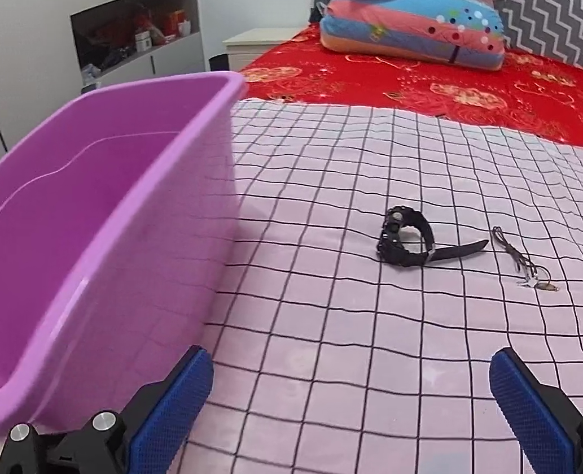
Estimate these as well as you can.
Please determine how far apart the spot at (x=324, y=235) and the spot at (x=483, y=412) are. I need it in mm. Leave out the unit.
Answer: 260
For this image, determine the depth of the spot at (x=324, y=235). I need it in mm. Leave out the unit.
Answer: 406
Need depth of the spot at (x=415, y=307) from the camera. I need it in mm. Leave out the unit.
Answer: 323
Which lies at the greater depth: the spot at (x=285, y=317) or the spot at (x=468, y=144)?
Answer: spot at (x=468, y=144)
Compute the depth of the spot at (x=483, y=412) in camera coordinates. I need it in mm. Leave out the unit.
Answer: 235
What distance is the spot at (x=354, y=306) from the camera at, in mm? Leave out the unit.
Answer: 330
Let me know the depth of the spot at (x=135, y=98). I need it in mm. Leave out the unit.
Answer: 360
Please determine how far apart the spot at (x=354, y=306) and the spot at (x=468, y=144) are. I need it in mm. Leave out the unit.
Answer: 428
